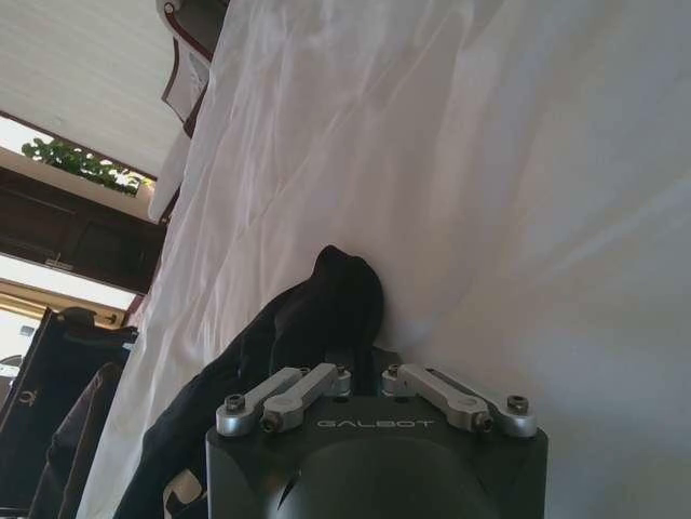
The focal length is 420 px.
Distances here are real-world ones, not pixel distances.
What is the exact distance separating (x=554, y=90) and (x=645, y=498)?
144 millimetres

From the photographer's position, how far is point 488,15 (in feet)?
0.716

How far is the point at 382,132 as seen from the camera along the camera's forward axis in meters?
0.266

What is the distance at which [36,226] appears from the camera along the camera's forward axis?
4083 mm

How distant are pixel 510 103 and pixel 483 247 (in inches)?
2.67

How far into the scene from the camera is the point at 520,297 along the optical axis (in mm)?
151

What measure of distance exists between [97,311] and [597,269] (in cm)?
504.6

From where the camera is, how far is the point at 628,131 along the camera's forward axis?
13.9 cm

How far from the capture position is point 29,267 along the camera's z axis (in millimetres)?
4031

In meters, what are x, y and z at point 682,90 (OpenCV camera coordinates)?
(0.107, -0.054, 0.130)

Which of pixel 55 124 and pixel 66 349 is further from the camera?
pixel 55 124

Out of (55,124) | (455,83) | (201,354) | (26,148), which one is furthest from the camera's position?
(26,148)

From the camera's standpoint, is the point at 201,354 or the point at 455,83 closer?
the point at 455,83

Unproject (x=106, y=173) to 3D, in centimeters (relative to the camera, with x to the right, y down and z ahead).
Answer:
(-264.0, -101.4, 472.6)

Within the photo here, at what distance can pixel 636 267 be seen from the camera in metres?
0.124

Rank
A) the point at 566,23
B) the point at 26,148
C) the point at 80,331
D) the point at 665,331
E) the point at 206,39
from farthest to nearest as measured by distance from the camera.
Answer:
the point at 26,148, the point at 80,331, the point at 206,39, the point at 566,23, the point at 665,331

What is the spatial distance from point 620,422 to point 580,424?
11 mm

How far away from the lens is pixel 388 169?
0.246 m

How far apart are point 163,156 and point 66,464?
357.0cm

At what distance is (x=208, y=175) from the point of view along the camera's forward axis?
66.9 centimetres

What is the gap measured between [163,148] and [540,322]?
424.0cm

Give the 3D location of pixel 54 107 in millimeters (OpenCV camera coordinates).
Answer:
(-2403, -1311, 3510)

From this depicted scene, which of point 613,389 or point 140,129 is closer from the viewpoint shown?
point 613,389
